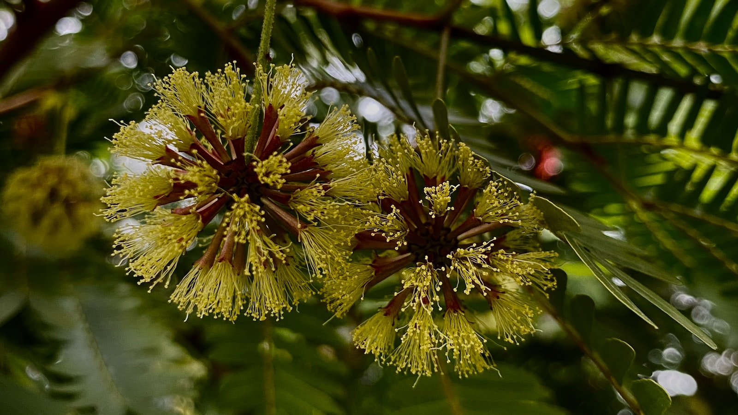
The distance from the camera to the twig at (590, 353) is 4.6 in.
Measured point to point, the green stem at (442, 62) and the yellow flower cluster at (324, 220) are 1.5 in apart.
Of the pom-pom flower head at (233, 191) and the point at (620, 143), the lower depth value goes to the pom-pom flower head at (233, 191).
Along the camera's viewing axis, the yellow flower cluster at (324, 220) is 4.4 in out.
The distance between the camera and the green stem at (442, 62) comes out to 5.0 in.
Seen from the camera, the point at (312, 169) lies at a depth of 4.4 in.
